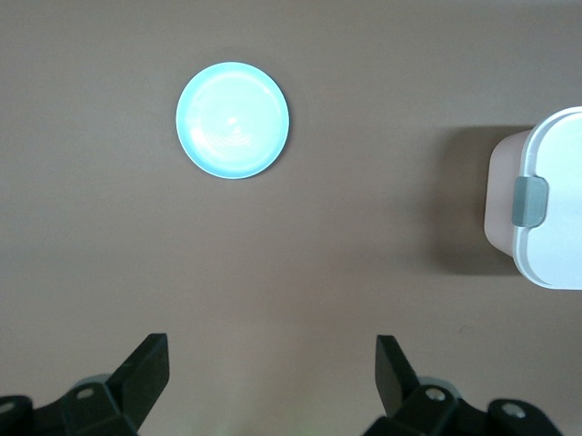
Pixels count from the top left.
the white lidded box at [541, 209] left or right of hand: right
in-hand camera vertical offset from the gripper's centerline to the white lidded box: 53mm up
